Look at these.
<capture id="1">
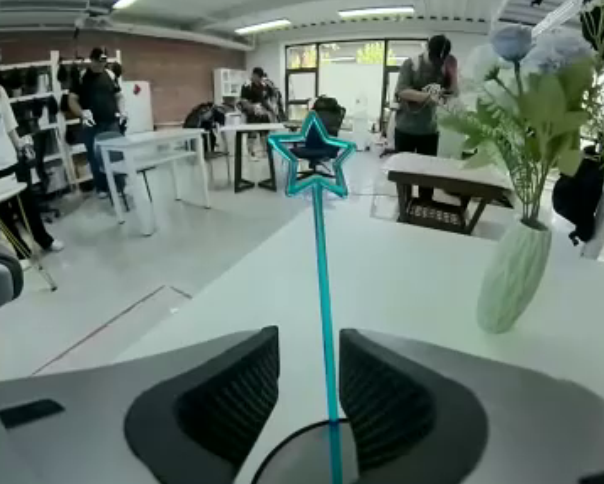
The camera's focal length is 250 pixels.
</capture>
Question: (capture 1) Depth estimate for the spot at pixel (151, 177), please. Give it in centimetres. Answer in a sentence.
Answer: The camera is separated from the spot at pixel (151, 177) by 367.2 cm.

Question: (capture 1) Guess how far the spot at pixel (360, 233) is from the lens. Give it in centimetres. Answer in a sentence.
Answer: The spot at pixel (360, 233) appears at a camera distance of 52.1 cm.

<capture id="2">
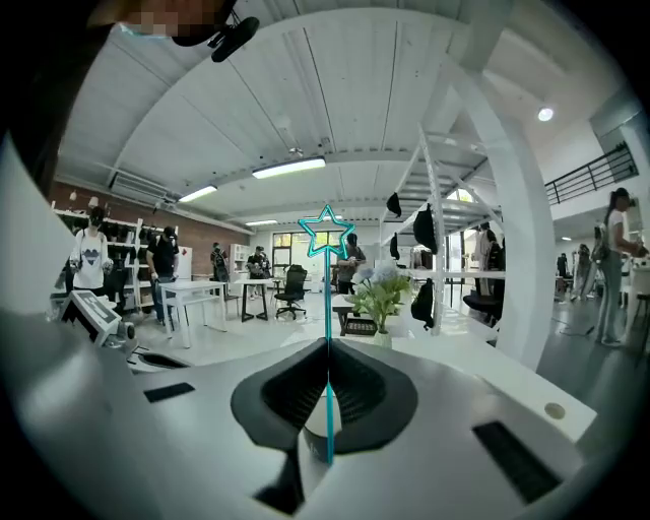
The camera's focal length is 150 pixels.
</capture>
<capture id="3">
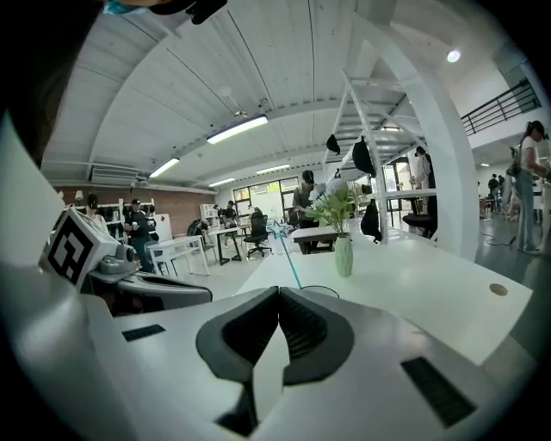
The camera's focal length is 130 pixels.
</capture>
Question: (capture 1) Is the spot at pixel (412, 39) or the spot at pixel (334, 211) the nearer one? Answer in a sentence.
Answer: Depth-wise, of the spot at pixel (412, 39) and the spot at pixel (334, 211), the nearer is the spot at pixel (334, 211).

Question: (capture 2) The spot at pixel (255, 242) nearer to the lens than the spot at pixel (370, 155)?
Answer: No

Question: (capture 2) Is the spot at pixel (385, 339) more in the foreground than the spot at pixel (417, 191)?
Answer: Yes

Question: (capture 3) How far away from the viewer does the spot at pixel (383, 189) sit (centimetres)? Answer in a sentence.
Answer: The distance from the camera to the spot at pixel (383, 189) is 67.0 cm.

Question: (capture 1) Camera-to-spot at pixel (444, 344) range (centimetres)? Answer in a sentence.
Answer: The spot at pixel (444, 344) has a depth from the camera of 27.4 cm.

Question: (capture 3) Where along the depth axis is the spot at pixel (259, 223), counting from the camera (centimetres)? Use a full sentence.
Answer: The camera's distance to the spot at pixel (259, 223) comes out to 395.6 cm.

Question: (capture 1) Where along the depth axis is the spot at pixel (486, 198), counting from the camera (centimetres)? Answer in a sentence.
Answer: The camera is separated from the spot at pixel (486, 198) by 128.4 cm.

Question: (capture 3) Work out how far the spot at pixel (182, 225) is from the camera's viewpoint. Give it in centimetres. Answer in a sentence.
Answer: From where the picture was taken, the spot at pixel (182, 225) is about 513.6 cm away.

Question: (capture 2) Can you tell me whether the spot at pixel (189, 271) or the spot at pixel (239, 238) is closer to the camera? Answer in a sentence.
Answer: In the depth comparison of the spot at pixel (189, 271) and the spot at pixel (239, 238), the closer one is the spot at pixel (189, 271).

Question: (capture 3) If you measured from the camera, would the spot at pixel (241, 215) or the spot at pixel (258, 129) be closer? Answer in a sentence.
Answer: Of the two, the spot at pixel (241, 215) and the spot at pixel (258, 129), the one nearest the camera is the spot at pixel (258, 129).

